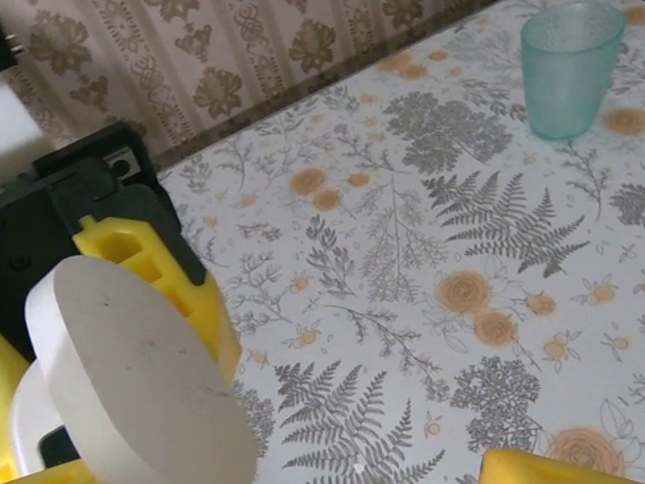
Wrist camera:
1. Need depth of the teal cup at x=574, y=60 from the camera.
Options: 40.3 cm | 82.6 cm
40.3 cm
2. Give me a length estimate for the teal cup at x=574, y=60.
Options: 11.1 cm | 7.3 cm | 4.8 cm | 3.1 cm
11.1 cm
